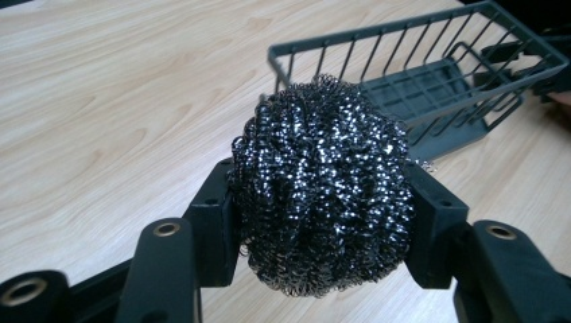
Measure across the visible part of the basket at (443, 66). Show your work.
Real size ≈ 13.1 cm
Edge pixels: (409, 18), (437, 157)
Size in pixels = √((437 - 409)² + (157 - 18)²) = 142 px
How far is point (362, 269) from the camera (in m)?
0.08
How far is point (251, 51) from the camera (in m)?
0.35
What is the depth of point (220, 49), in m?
0.34
